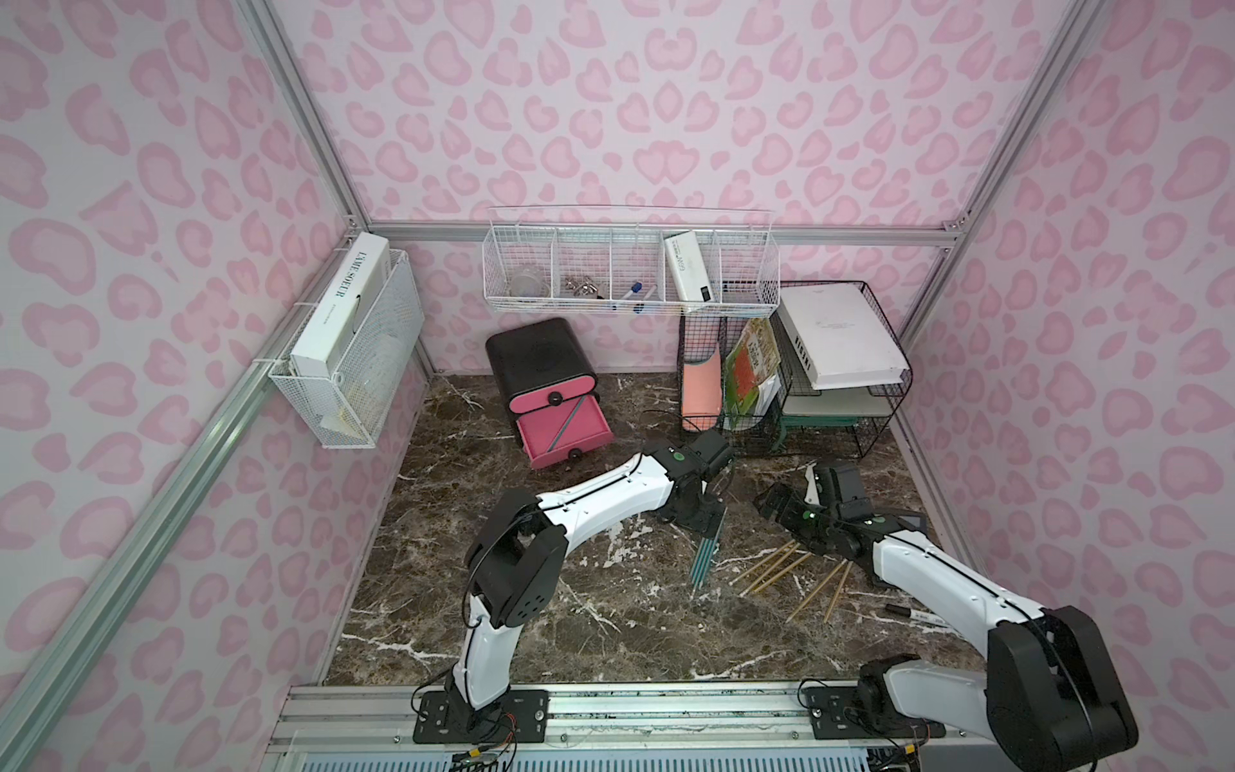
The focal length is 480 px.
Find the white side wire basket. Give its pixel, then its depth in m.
(350, 408), 0.738 m
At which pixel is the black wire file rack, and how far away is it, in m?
(735, 381), 1.110 m
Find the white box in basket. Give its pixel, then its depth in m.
(691, 274), 0.935 m
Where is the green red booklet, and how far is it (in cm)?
(754, 368), 103.4 cm
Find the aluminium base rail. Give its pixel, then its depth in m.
(383, 719), 0.763 m
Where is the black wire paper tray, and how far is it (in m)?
(869, 408), 0.923 m
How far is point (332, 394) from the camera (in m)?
0.715
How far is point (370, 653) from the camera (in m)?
0.819
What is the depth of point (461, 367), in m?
1.268
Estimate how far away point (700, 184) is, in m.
0.924
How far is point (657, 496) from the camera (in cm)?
61.5
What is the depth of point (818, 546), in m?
0.759
